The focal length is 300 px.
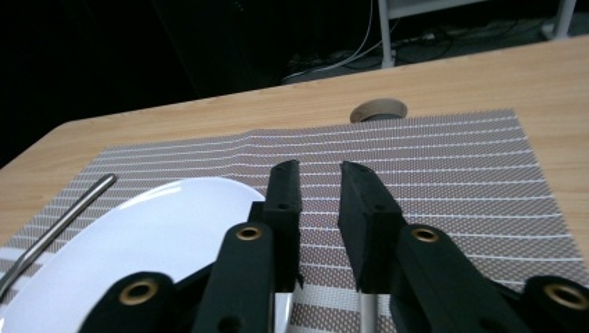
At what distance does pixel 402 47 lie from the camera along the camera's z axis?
169.4 cm

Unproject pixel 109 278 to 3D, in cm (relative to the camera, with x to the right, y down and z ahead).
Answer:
(-13.2, 8.0, 21.3)

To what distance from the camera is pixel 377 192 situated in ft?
0.271

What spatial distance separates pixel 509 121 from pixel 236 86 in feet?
4.421

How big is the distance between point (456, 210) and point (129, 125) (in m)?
0.418

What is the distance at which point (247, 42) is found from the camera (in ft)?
4.589

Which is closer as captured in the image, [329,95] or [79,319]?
[79,319]

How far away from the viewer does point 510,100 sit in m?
0.231

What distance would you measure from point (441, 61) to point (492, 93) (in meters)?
0.077

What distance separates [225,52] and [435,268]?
1.432 m

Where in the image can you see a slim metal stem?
(368,312)

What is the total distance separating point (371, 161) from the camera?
226 millimetres

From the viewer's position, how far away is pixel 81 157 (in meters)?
0.394

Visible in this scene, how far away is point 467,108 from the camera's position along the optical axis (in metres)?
0.238

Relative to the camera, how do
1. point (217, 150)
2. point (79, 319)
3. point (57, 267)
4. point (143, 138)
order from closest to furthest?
point (79, 319) → point (57, 267) → point (217, 150) → point (143, 138)

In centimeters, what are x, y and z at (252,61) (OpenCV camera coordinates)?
(-20.0, -50.0, 144.0)

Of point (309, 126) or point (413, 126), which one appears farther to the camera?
point (309, 126)

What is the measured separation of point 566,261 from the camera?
13.9cm
